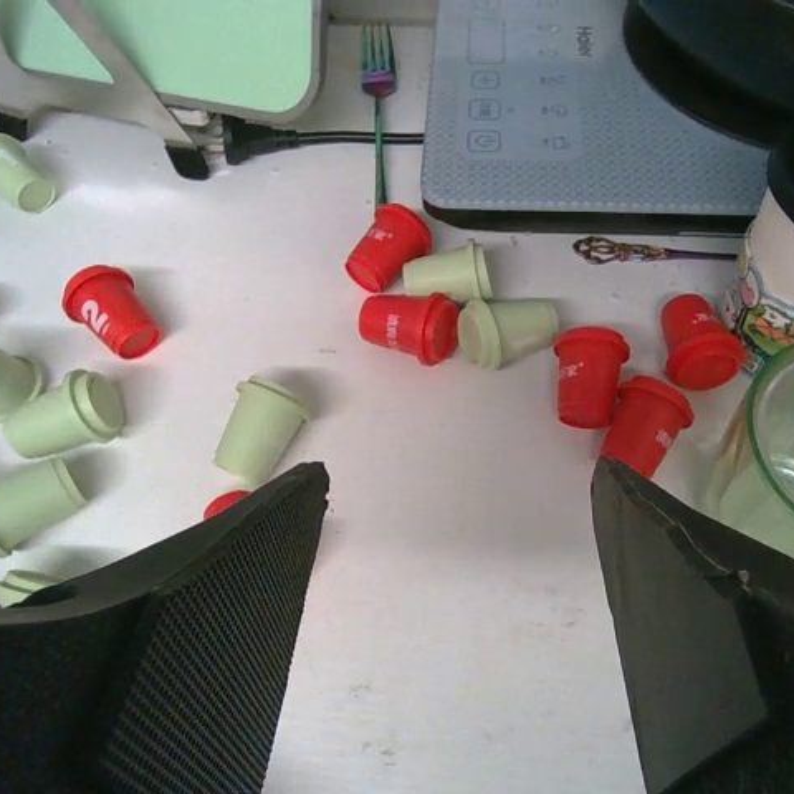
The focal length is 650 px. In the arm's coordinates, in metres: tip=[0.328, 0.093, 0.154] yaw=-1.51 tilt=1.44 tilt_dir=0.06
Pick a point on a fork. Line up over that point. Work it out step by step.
Fork: at (379, 57)
Going straight down, the gripper lands at: (460, 627)
Offset right in the picture: about -0.053 m
Offset up in the picture: about 0.375 m
Picture right, in the arm's axes = (cos(yaw), sin(yaw)) = (cos(-1.51), sin(-1.51)) = (0.061, -0.998)
Picture up, in the arm's axes = (-sin(yaw), cos(yaw)) = (0.998, 0.061)
Move = offset right * picture right + offset up * picture up = -0.053 * (0.061, -0.998) + 0.375 * (0.998, 0.061) = (0.371, 0.076) m
Target = tip + move = (0.328, 0.093) + (0.371, 0.076) = (0.699, 0.169) m
Length of the move = sqrt(0.371^2 + 0.076^2) = 0.379 m
Lined up before moving (within 0.02 m)? 0.379 >= 0.02, so no
